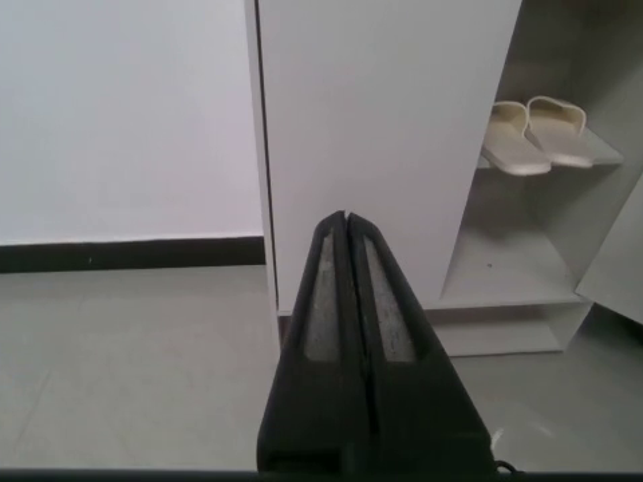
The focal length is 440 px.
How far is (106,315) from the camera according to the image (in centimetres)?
72.1

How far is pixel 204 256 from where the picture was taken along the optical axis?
79.1 centimetres

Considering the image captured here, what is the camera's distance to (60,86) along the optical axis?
0.607m

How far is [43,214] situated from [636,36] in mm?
887

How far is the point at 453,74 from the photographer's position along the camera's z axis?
0.401 m

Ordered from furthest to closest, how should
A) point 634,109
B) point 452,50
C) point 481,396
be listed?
point 481,396 → point 634,109 → point 452,50

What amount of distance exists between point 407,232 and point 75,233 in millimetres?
582

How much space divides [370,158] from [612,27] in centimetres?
37.8

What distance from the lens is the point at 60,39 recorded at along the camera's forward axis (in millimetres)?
573

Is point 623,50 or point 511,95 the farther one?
point 511,95

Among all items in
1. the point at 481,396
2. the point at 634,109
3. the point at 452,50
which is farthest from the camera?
the point at 481,396

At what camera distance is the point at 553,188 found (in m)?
0.681

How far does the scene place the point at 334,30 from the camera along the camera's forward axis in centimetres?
36.6

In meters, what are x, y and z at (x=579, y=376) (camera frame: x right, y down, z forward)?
(0.401, 0.212, 0.681)

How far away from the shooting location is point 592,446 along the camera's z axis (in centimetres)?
60.2

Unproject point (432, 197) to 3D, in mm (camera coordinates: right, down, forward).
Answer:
(121, -48, 486)

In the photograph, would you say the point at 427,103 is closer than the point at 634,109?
Yes

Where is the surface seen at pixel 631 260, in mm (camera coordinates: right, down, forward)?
(383, 24, 543)

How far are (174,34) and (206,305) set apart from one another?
420 millimetres

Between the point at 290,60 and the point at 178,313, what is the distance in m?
0.497

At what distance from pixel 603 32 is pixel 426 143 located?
1.087 feet

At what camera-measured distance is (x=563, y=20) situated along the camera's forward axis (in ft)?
1.993

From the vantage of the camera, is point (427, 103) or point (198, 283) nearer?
point (427, 103)
